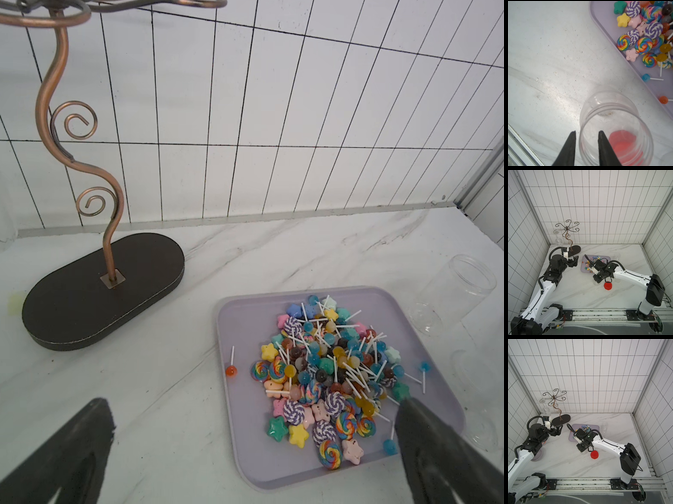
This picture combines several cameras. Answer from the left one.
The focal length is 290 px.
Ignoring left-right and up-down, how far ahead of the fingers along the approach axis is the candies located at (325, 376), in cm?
18.5
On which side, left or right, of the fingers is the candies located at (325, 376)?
right
